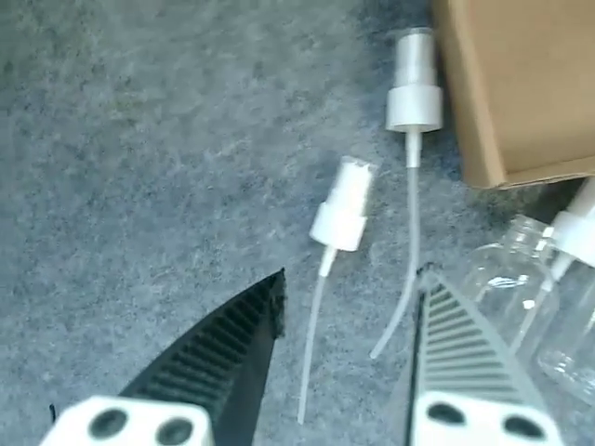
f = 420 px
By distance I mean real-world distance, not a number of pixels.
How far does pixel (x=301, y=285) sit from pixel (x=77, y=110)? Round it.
~15cm
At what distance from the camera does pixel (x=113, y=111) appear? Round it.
~22cm
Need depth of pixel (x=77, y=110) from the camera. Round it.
~22cm
